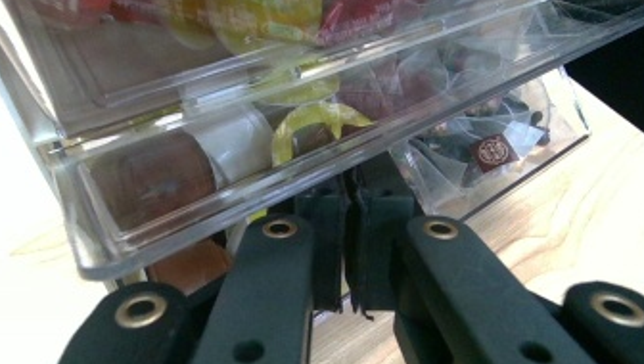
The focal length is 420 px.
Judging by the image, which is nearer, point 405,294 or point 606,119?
point 405,294

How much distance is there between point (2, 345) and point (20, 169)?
104mm

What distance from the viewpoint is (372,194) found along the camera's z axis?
85 millimetres

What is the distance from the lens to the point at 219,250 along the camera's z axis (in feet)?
0.504

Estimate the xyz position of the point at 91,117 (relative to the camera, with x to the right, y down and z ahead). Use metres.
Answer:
(-0.061, -0.017, 0.107)

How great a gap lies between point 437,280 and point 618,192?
0.353 meters

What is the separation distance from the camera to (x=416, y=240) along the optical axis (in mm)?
74

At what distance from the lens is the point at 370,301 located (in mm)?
86

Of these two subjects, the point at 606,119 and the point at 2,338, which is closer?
the point at 2,338

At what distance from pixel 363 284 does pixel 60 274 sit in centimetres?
19.8

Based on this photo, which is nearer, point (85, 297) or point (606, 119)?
point (85, 297)

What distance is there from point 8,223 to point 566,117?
1.068 ft

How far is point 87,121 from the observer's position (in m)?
0.107

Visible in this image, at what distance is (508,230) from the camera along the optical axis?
0.295 metres

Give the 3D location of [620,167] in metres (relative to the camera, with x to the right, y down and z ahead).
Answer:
(0.252, -0.012, 0.357)

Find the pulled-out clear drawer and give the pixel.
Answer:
(190, 202)

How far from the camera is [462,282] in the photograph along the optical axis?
0.208ft

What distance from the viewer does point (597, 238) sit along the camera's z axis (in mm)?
308
